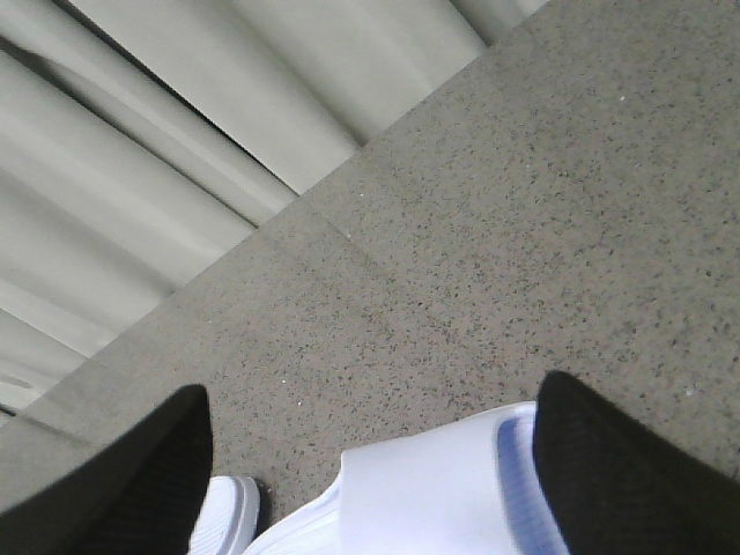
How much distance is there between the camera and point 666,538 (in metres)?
0.07

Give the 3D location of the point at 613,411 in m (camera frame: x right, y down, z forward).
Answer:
(0.040, 0.024, 0.096)

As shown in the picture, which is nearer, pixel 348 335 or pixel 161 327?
pixel 348 335

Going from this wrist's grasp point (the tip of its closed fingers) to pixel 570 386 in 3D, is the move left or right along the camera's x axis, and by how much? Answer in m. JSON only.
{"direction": "right", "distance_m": 0.036}

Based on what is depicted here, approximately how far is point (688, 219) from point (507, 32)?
0.33 metres

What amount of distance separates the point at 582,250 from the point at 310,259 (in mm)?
294

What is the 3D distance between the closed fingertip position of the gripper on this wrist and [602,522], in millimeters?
46

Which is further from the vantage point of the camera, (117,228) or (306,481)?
(117,228)

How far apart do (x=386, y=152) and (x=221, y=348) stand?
0.863ft

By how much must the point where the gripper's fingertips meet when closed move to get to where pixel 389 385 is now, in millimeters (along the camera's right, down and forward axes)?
(9, 48, 257)

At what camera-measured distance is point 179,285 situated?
781mm

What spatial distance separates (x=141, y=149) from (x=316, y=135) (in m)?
0.20

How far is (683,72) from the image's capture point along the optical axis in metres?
0.36

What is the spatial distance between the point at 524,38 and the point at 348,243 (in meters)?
0.25

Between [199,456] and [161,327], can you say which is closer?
[199,456]

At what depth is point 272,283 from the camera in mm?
587

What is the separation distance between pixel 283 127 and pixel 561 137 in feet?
1.05

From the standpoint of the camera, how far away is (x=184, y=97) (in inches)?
23.28

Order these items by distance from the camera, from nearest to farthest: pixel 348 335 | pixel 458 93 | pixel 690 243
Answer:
pixel 690 243, pixel 348 335, pixel 458 93

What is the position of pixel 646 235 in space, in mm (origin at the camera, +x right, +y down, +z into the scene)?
(146, -16, 306)

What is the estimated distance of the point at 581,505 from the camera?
9.7 cm

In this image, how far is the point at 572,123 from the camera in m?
0.40

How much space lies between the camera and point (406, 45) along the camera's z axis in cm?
56.1

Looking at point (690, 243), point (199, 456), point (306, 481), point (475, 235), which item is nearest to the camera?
point (199, 456)

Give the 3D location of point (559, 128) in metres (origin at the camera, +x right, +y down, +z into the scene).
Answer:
(0.134, -0.099, 0.412)

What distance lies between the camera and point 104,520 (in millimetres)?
72

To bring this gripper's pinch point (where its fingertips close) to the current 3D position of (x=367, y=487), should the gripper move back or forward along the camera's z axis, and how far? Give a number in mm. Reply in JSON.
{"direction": "forward", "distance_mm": 144}
